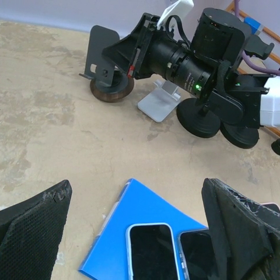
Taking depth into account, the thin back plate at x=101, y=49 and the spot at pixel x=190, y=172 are 0.291 m apart.
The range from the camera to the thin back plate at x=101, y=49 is 0.470 m.
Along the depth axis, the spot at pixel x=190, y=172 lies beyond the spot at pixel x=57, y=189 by 0.369 m.
